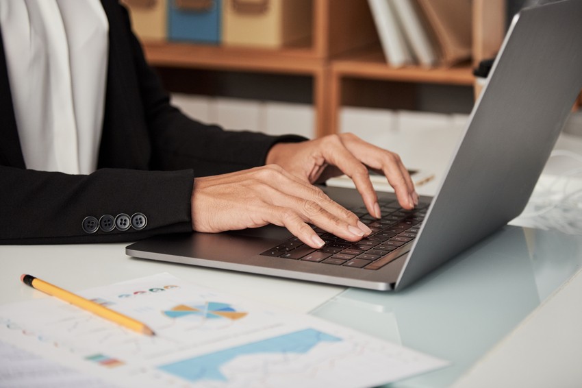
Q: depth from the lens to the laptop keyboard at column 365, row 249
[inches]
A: 45.6 inches.
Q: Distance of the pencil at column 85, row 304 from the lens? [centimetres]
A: 101.6 centimetres.
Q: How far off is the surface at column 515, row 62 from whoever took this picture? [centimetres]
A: 104.4 centimetres.
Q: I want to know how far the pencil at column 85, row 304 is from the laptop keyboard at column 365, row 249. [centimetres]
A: 27.7 centimetres.
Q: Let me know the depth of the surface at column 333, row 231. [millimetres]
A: 1182 millimetres.
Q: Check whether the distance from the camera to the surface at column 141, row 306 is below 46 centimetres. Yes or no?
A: No.
